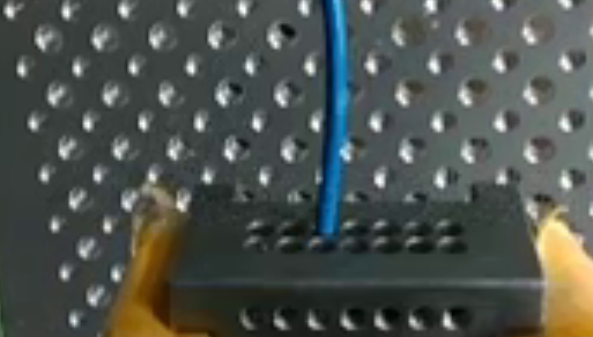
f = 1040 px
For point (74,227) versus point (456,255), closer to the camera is point (456,255).
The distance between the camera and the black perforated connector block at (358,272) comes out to 11.7 cm.
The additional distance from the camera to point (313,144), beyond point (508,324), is 22.8 cm.
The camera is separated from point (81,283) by 39.0 cm.
